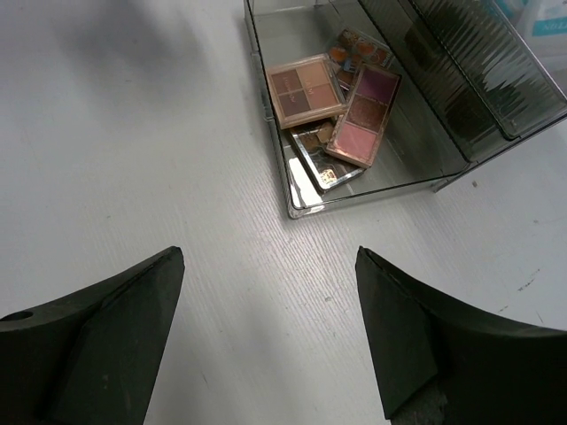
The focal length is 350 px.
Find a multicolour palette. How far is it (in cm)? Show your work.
Pixel: (306, 93)
Opposite edges: (272, 100), (337, 82)
Span in pixels = sqrt((337 - 272)^2 + (100 - 82)^2) = 67 px
Physical span: about 6.7 cm
Depth = focal length * physical span / span in pixels = 350 * 6.7 / 67 = 35.0 cm
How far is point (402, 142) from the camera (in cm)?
36.3
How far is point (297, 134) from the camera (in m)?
0.348
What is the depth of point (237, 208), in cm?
33.5
